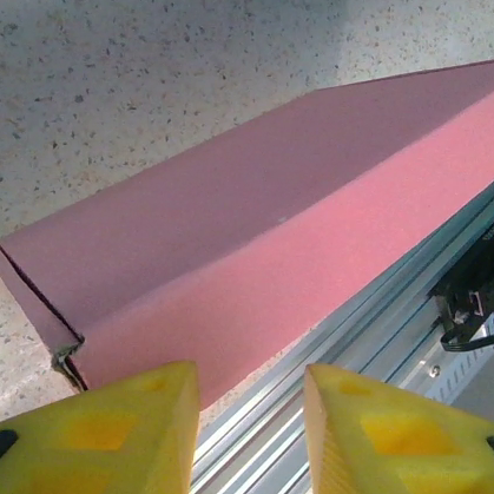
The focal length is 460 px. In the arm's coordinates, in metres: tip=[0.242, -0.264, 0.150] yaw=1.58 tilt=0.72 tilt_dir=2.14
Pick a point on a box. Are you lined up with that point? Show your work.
Box: at (278, 243)
Where the gripper would land, going straight down: (224, 371)
Gap right in the image ≈ 0.015 m
Gap up in the image ≈ 0.027 m
Image right, in the arm's axes = (cos(yaw), sin(yaw)) = (cos(1.58), sin(1.58)) = (-0.009, 1.000)
Image up, in the arm's axes = (-sin(yaw), cos(yaw)) = (-1.000, -0.009)
Move = gap right · image right + gap up · image up = 0.015 · (-0.009, 1.000) + 0.027 · (-1.000, -0.009) = (-0.027, 0.015) m
Goal = tip + move = (0.242, -0.264) + (-0.027, 0.015) = (0.215, -0.249) m
Length of the move = √((-0.027)² + 0.015²) = 0.031 m
Lined up (within 0.02 m)? 0.031 ≥ 0.02, so no
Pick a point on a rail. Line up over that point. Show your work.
Rail: at (349, 349)
Where the gripper would land, going straight down: (224, 371)
Gap right in the image ≈ 0.194 m
Gap up in the image ≈ -0.086 m, after correcting for the viewing angle (in raw pixels, the point is above the landing spot)
Image right, in the arm's axes = (cos(yaw), sin(yaw)) = (cos(1.58), sin(1.58)) = (-0.009, 1.000)
Image up, in the arm's axes = (-sin(yaw), cos(yaw)) = (-1.000, -0.009)
Move = gap right · image right + gap up · image up = 0.194 · (-0.009, 1.000) + (-0.086) · (-1.000, -0.009) = (0.084, 0.195) m
Goal = tip + move = (0.242, -0.264) + (0.084, 0.195) = (0.326, -0.069) m
Length of the move = √(0.084² + 0.195²) = 0.212 m
Lined up to begin with (within 0.02 m)? 0.212 ≥ 0.02, so no
